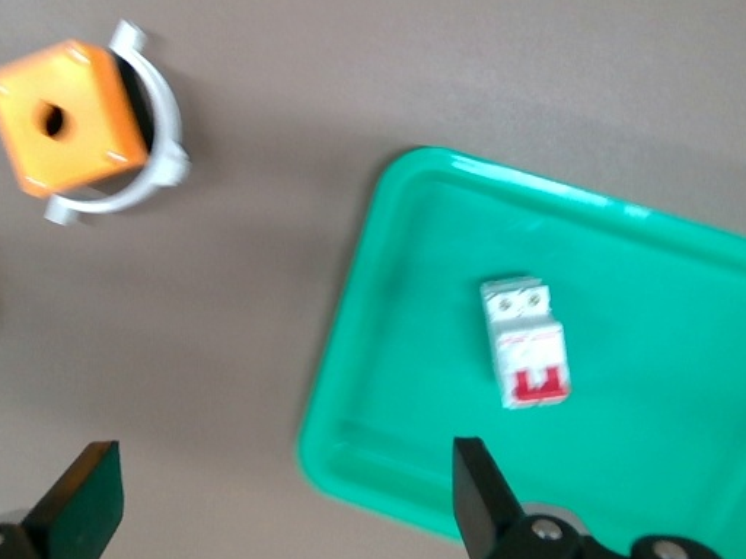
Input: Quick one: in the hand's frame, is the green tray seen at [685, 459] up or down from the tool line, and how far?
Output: Should be 0.119 meters down.
